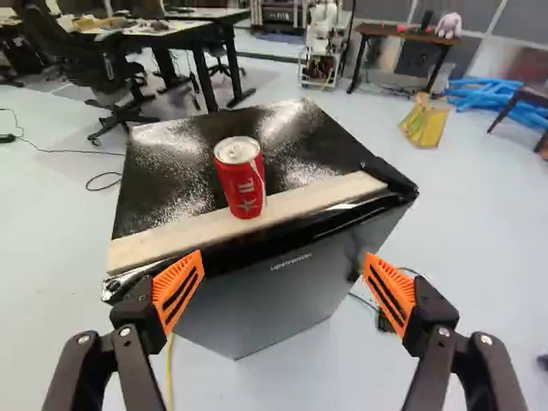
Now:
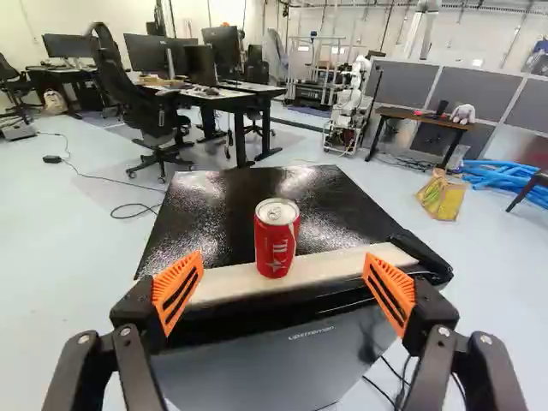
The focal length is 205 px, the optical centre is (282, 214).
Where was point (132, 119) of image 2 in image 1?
[77, 76]
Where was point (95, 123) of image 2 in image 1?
[40, 89]
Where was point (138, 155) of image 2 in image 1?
[96, 118]
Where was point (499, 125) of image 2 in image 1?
[486, 36]
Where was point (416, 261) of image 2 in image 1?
[385, 185]
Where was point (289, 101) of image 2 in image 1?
[257, 27]
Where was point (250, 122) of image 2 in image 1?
[214, 61]
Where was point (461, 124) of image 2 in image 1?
[446, 39]
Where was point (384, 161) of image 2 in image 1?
[367, 91]
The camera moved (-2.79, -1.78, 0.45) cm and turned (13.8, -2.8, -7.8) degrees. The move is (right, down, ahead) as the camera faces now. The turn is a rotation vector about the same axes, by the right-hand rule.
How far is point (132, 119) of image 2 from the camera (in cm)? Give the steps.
In image 1: (77, 76)
Lens distortion: too large to triangulate
Estimated depth: about 175.9 cm
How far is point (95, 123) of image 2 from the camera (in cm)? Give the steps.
In image 1: (40, 89)
Lens distortion: too large to triangulate
Estimated depth: about 340.9 cm
